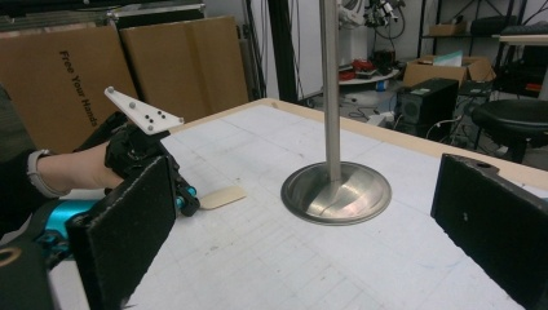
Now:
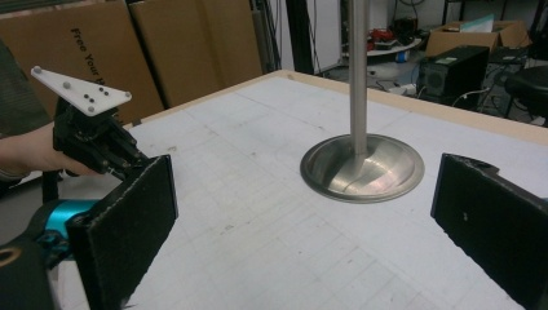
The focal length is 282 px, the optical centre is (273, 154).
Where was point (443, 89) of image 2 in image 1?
[419, 118]
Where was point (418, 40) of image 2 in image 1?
[395, 71]
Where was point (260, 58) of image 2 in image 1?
[246, 85]
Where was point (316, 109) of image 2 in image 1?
[297, 137]
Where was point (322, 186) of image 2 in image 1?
[300, 210]
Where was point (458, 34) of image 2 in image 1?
[431, 67]
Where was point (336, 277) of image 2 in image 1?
[311, 292]
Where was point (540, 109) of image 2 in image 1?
[504, 138]
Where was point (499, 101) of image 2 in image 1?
[469, 130]
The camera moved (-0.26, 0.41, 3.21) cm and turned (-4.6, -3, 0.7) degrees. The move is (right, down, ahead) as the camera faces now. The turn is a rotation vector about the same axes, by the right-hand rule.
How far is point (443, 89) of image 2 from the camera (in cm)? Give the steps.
Match in image 1: (419, 118)
Lens distortion: small
Corrected for the turn = (419, 118) rotated by (4.6, 3, -0.7) degrees = (440, 91)
Parallax in x = 440 - 443 = -3 px, too small to triangulate
Depth ≈ 148.6 cm
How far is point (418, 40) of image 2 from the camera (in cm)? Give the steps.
Match in image 1: (395, 71)
Lens distortion: small
Corrected for the turn = (395, 71) rotated by (4.6, 3, -0.7) degrees = (415, 42)
Parallax in x = 415 - 418 = -3 px, too small to triangulate
Depth ≈ 289.3 cm
